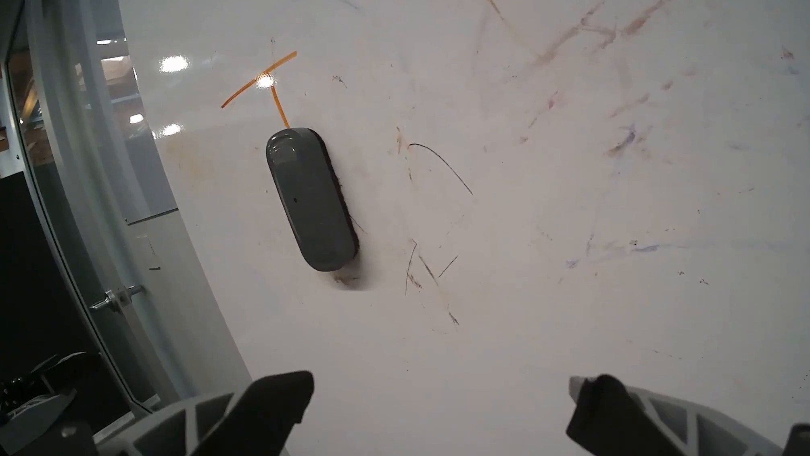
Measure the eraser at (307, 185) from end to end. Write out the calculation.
Actual size ~ 12.4 cm
Opposite edges: (287, 128), (337, 269)
Apparent size = sqrt((337 - 287)**2 + (269 - 128)**2) = 150 px
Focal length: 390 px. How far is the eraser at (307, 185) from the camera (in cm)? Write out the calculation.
Depth = focal length * actual size / apparent size = 390 * 12.4 / 150 = 32.2 cm
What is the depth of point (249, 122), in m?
0.36
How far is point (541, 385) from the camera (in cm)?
31.2
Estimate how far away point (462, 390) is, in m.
0.36
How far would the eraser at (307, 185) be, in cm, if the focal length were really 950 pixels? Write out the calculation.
Depth = focal length * actual size / apparent size = 950 * 12.4 / 150 = 78.5 cm
